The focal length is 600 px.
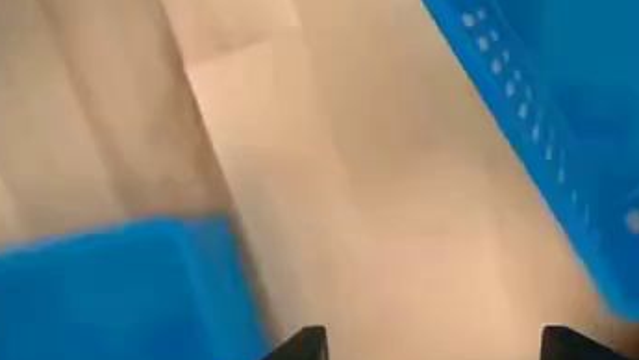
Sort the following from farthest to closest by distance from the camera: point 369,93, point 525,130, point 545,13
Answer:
1. point 369,93
2. point 545,13
3. point 525,130

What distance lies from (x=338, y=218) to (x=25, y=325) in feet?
0.49

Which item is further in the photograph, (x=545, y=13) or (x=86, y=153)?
(x=86, y=153)

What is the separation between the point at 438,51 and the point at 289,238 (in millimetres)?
88

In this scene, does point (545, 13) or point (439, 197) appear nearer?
point (545, 13)

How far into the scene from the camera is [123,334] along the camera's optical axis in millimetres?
262

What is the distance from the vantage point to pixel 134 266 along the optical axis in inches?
9.94

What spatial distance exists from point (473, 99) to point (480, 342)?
0.09 m

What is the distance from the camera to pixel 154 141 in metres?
0.24

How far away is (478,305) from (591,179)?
0.204ft

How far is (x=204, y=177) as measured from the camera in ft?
0.78

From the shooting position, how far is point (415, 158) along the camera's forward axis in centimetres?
21.6

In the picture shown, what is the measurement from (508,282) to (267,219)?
9.5 cm

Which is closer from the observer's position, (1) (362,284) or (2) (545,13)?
(2) (545,13)

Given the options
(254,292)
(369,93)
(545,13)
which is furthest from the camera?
(254,292)

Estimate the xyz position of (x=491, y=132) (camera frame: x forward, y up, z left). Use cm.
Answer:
(20.8, 1.6, -6.0)

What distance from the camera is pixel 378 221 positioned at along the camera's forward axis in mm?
224

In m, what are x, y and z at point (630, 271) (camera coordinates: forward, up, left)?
(0.164, -0.026, -0.090)

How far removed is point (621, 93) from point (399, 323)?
116 mm

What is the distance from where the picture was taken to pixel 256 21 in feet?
0.72

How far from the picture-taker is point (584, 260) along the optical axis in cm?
15.0

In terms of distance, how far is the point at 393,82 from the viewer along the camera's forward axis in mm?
213

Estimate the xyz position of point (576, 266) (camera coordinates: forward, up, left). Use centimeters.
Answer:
(20.9, -3.1, -9.4)
